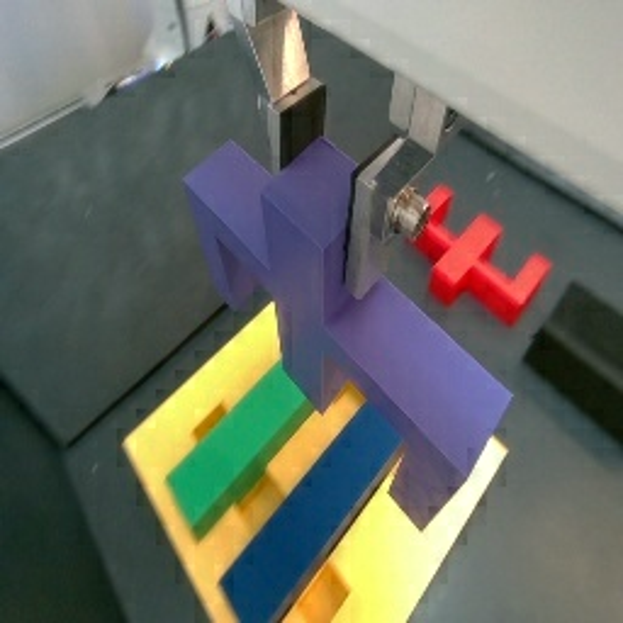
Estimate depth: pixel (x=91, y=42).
About 71.2 centimeters.
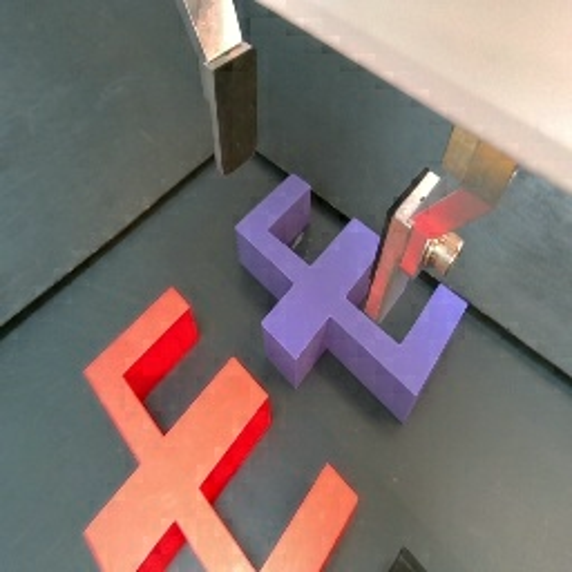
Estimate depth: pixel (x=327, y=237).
About 30.2 centimeters.
